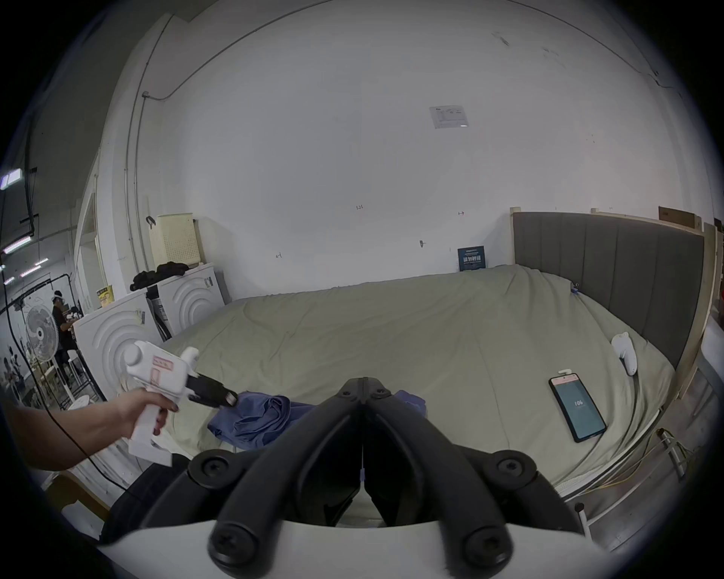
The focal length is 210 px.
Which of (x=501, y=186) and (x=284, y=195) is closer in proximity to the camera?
(x=501, y=186)

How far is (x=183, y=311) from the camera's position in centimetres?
113.6

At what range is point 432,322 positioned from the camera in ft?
2.16

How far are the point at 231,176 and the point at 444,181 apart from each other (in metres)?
1.57

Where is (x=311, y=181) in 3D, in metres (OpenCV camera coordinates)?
(-0.334, -0.714, 1.273)

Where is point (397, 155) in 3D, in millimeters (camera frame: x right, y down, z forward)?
(216, -818, 1130)

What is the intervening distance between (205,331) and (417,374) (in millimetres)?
1073

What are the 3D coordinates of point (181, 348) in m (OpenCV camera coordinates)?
(-0.874, 0.285, 0.771)

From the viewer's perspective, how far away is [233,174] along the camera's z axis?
1339mm

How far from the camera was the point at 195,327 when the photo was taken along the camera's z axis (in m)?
1.02

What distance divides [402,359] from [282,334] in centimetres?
47.8

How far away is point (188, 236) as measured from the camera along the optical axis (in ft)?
4.60

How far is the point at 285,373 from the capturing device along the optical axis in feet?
1.76

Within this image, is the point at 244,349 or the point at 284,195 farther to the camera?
the point at 284,195

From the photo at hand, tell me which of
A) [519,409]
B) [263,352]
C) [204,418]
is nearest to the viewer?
[519,409]

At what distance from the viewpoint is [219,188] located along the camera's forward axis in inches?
54.95

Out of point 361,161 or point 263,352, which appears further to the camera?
point 361,161

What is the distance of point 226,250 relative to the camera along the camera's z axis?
1.55m

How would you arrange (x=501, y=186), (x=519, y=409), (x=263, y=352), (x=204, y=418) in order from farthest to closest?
(x=501, y=186)
(x=263, y=352)
(x=204, y=418)
(x=519, y=409)

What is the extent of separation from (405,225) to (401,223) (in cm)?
3.0

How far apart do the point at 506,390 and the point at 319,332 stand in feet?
2.00

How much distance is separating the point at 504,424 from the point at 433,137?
1414mm

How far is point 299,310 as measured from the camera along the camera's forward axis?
1020 mm
